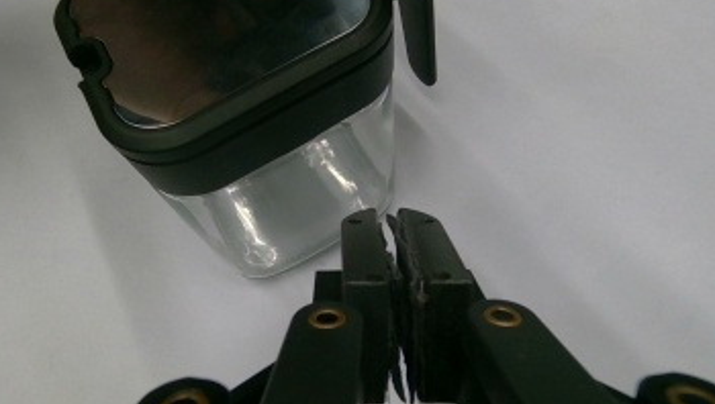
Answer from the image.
Checking the point at x=88, y=317 against the point at x=383, y=86, the one with less depth is the point at x=383, y=86.
A straight line from the point at x=88, y=317 to the point at x=205, y=372 would be 0.053 m long.
The depth of the point at x=205, y=372 is 0.150 m.
The depth at the point at x=60, y=400 is 0.149 m.
When the point at x=387, y=276 and the point at x=315, y=266 are compared by distance to the camera, the closer is the point at x=387, y=276.
Seen from the camera, the point at x=23, y=278 lies at a depth of 0.173 m.
